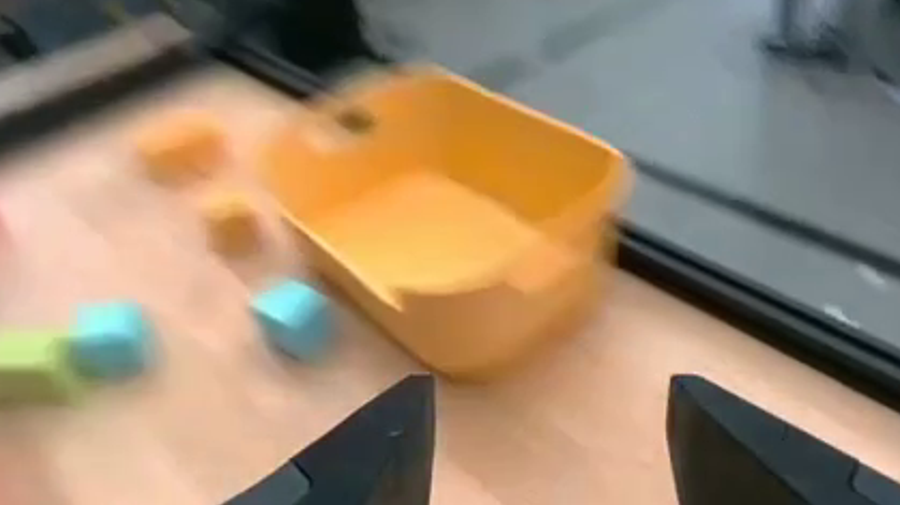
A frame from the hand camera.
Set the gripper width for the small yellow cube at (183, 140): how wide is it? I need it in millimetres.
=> 62
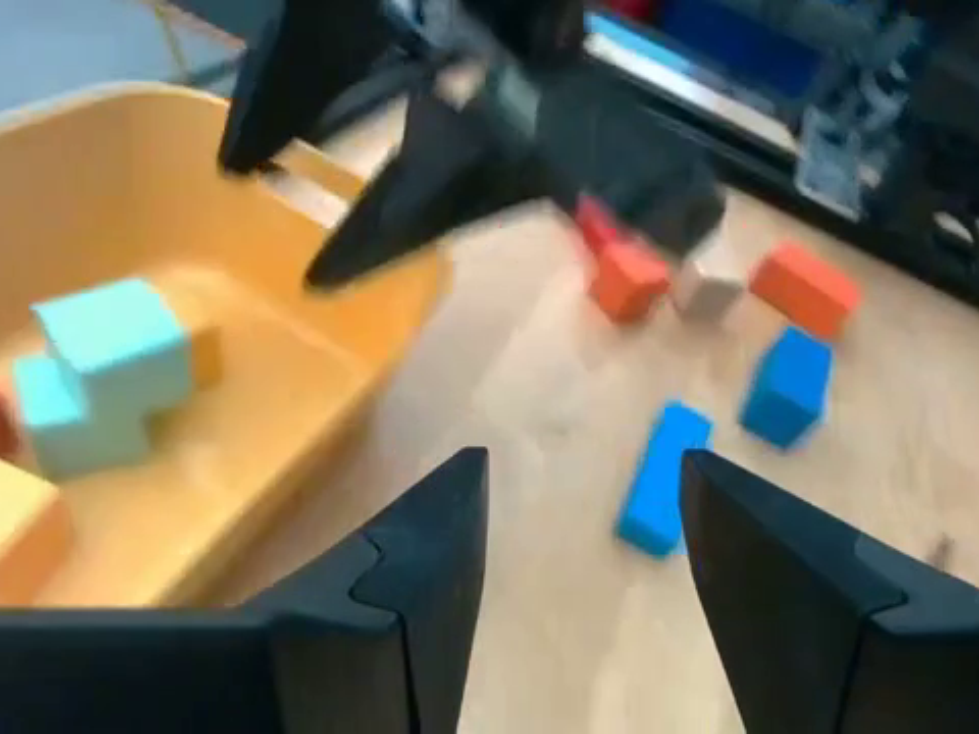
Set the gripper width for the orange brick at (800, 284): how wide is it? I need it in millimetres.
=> 41
